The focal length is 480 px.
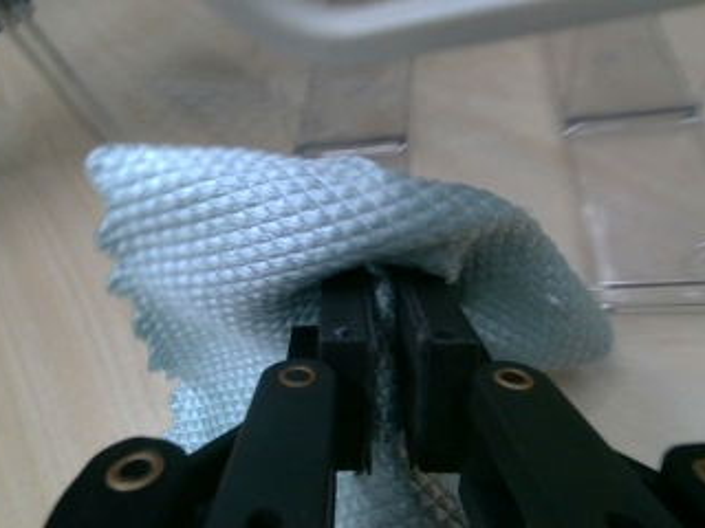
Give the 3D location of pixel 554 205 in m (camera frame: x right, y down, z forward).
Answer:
(0.067, -0.020, 0.163)

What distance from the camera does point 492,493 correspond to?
6.3cm

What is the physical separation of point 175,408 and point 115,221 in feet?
0.187

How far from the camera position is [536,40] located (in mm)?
214

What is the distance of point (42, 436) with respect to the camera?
15.2 cm

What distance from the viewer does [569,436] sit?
5.7cm

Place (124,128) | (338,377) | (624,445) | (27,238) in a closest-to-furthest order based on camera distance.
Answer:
(338,377) < (624,445) < (27,238) < (124,128)

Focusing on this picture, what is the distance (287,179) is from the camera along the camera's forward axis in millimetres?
89

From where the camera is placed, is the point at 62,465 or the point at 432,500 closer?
the point at 432,500

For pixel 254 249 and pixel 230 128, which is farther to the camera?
pixel 230 128

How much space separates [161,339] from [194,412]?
0.020m

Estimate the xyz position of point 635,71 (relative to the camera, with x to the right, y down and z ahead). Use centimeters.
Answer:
(11.0, -7.5, 19.1)

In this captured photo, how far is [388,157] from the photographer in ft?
0.630

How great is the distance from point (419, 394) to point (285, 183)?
44 mm

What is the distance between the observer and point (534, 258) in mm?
97

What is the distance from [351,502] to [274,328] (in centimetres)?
3.6

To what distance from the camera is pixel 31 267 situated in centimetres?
19.9
